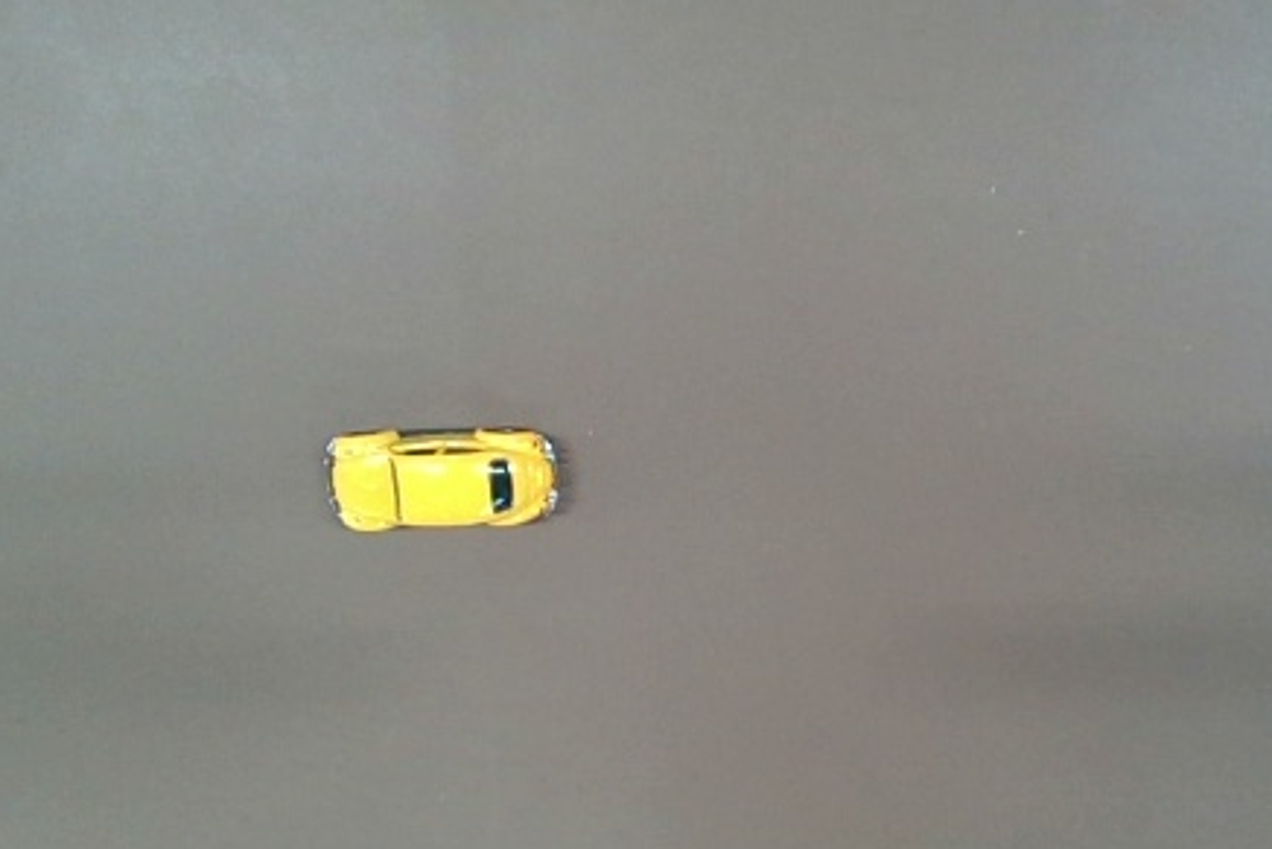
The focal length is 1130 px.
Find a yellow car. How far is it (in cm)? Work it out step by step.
Location: (424, 474)
Opposite edges: (331, 482), (556, 472)
Apparent size = √((556 - 331)² + (482 - 472)²) = 225 px
Actual size ≈ 10.5 cm
Depth = focal length × actual size / apparent size = 1130 × 10.5 / 225 = 52.7 cm
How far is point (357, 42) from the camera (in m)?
0.505
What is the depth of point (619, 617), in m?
0.570
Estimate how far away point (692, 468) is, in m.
0.550
